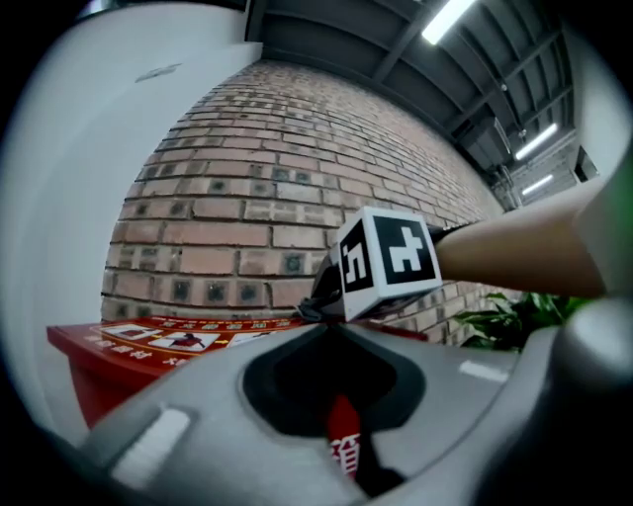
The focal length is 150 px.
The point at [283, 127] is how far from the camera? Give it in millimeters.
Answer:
Around 436 mm.
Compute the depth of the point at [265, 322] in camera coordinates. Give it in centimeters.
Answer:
About 21.4 cm.
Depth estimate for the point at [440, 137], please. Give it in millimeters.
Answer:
The camera is 1447 mm from the point at [440, 137].
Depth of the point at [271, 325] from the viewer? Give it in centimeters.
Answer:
It's about 20.0 cm away.
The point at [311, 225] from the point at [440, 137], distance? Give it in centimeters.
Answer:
That's roughly 249.2 cm.
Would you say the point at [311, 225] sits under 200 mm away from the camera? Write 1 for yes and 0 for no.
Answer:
0
